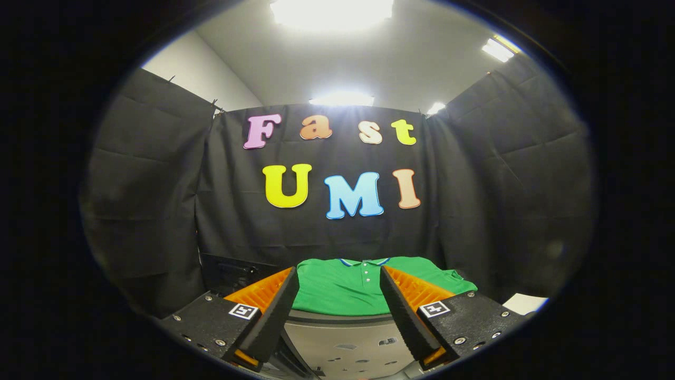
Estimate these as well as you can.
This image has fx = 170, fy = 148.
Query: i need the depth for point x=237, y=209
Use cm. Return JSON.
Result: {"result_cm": 95.1}
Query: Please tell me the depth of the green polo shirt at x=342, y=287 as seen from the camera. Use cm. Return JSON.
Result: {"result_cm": 33.9}
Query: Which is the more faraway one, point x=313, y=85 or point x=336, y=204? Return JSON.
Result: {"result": "point x=313, y=85"}
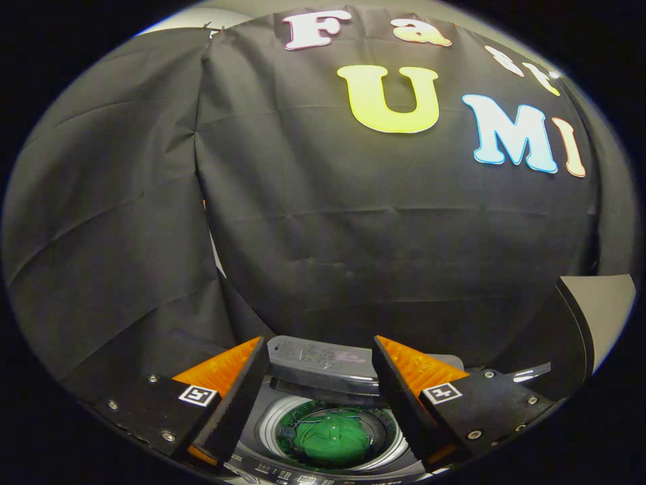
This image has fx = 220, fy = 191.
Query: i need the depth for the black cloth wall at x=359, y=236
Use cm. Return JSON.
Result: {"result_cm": 69.3}
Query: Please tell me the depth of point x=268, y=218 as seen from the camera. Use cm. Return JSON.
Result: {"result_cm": 65.8}
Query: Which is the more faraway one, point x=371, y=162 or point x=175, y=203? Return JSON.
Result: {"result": "point x=371, y=162"}
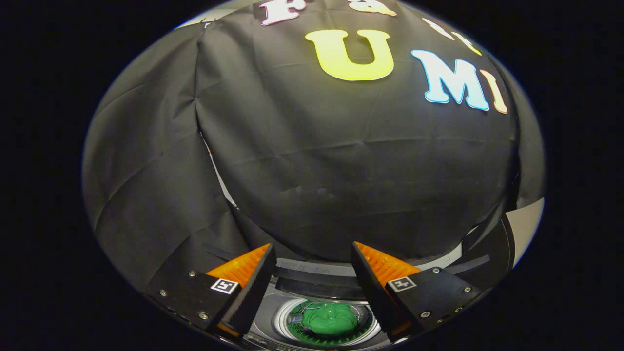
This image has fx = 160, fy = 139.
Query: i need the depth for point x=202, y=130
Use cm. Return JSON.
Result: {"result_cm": 44.8}
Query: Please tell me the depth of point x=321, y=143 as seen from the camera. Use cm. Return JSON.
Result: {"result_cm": 57.3}
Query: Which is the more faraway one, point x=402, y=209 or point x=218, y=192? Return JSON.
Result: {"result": "point x=402, y=209"}
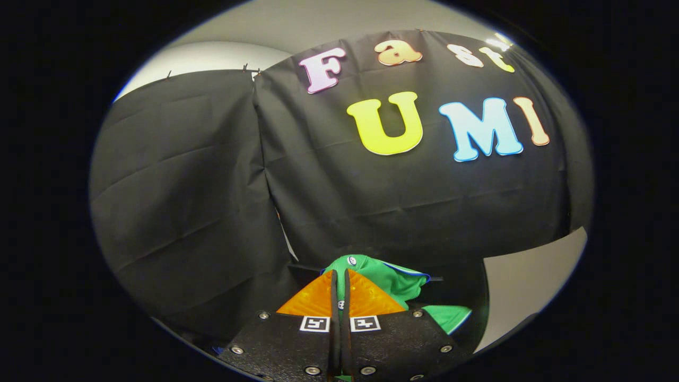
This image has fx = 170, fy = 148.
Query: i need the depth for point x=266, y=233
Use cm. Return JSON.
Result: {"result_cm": 74.8}
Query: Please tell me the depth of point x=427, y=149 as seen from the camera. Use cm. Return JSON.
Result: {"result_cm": 67.2}
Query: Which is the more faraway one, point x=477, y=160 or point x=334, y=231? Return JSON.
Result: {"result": "point x=334, y=231"}
